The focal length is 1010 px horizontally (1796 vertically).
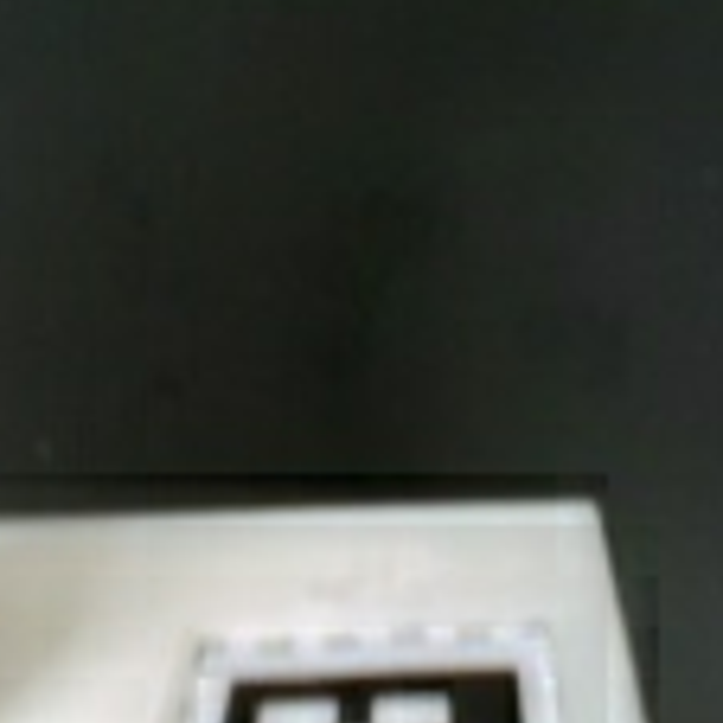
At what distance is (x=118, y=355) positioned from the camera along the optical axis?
5.39 inches

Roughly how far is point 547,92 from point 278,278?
0.123ft

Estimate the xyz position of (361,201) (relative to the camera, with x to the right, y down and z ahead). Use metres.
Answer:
(0.000, -0.012, 0.132)

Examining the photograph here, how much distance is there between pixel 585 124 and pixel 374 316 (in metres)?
0.031

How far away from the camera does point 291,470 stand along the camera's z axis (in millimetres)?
138

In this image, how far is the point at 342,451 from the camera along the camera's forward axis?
0.137 m

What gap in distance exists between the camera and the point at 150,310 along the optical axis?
136 millimetres

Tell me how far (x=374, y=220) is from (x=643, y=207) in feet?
0.115

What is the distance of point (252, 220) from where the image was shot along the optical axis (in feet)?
0.437

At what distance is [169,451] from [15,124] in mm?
30

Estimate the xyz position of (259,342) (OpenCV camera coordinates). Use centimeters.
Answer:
(-1.3, -0.1, 13.5)

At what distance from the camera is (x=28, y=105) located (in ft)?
0.436

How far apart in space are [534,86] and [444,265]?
0.057 ft

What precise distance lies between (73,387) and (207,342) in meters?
0.018

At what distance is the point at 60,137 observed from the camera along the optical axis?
5.25 inches

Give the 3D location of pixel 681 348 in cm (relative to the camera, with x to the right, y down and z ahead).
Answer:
(4.3, -0.1, 13.2)

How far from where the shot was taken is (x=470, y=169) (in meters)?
0.130

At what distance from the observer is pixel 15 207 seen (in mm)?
135
